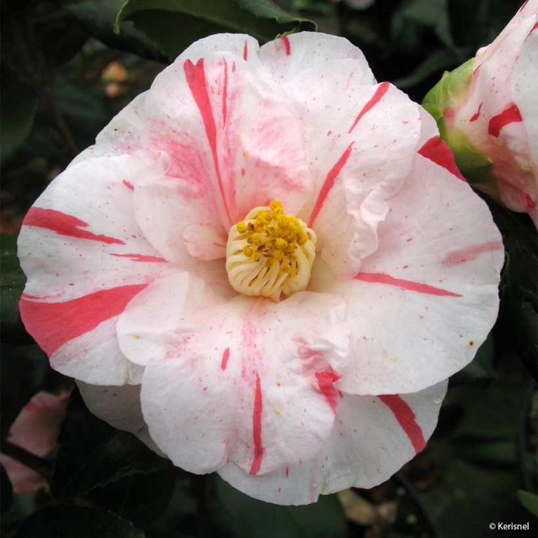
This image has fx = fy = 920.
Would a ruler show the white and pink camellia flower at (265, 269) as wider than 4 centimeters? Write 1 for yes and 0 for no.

1

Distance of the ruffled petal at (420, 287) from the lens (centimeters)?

Around 18.6 centimeters

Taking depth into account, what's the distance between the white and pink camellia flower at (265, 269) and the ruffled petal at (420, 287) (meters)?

Around 0.037 meters

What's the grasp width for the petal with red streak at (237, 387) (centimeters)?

Around 4.3 centimeters

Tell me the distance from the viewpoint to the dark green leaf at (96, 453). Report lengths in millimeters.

Around 230 millimeters

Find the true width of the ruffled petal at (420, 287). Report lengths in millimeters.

Around 46 millimeters

